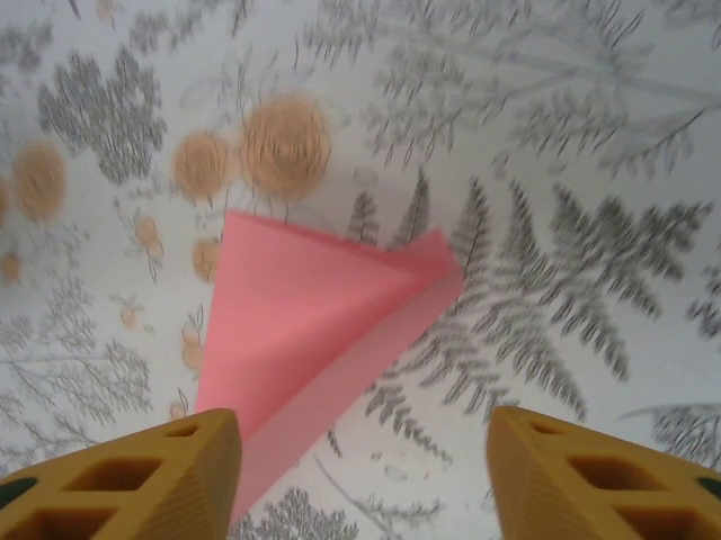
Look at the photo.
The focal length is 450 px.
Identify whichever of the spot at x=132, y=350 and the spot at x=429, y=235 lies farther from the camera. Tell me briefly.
Probably the spot at x=132, y=350.
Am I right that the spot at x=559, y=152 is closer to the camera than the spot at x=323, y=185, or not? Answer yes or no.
yes
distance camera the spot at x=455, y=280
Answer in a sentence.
That's 148 mm.
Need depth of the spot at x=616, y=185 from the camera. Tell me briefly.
129 mm from the camera.
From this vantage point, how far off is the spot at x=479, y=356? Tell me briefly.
Roughly 148 mm.
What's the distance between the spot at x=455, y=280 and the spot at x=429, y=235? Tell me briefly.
Looks like 18 mm.
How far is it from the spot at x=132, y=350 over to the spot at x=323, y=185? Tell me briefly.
approx 127 mm
